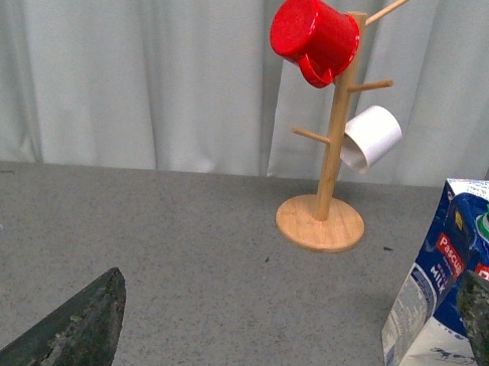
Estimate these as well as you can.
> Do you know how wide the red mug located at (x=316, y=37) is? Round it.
9 centimeters.
